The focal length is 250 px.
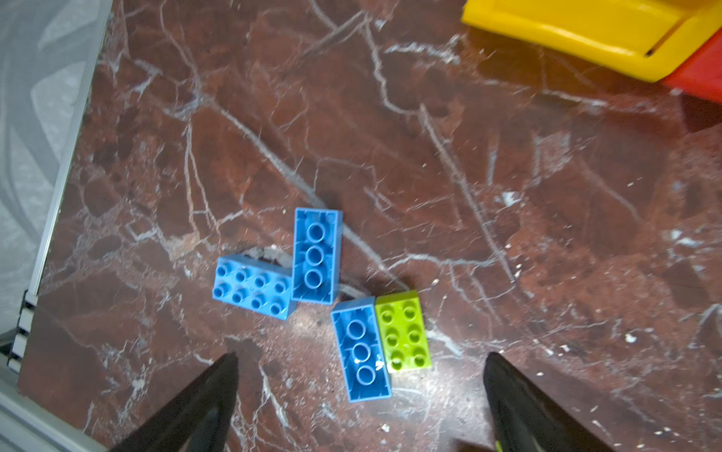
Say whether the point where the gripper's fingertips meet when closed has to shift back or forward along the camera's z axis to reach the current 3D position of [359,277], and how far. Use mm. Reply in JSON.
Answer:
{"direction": "forward", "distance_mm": 111}

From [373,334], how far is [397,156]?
126mm

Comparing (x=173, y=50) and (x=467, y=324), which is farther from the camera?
(x=173, y=50)

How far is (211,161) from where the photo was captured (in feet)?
0.716

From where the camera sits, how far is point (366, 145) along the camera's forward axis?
19.9cm

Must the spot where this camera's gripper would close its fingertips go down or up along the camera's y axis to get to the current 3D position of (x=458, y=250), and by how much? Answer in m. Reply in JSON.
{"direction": "up", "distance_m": 0.033}

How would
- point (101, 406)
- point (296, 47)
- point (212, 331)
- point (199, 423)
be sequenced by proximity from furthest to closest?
1. point (101, 406)
2. point (212, 331)
3. point (296, 47)
4. point (199, 423)

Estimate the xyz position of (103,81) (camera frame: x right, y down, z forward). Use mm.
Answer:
(-234, -122, 230)

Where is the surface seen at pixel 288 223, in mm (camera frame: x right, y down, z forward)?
(-59, -1, 211)

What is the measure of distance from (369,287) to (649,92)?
23.0 cm

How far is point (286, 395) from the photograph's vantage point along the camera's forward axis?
21.9 cm

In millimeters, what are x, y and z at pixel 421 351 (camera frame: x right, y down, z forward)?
(44, 84, 180)

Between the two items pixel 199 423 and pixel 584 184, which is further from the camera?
pixel 584 184

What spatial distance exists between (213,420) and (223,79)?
22.8cm

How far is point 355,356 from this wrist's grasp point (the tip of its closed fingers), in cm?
9.9

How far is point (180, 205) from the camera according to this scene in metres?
0.225

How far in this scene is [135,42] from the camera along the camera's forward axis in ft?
0.733

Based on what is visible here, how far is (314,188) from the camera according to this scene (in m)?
0.207

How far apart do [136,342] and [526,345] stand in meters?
0.339

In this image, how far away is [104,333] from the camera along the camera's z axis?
9.55 inches

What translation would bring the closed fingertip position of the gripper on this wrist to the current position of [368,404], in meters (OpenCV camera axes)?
(0.008, 0.087, 0.114)

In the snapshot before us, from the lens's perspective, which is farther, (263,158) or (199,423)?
(263,158)

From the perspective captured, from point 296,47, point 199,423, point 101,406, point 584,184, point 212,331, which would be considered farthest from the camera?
point 101,406

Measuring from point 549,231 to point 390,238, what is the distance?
0.114 m

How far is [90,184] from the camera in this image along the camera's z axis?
0.778ft

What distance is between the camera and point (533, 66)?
0.179m

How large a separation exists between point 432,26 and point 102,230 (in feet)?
1.090
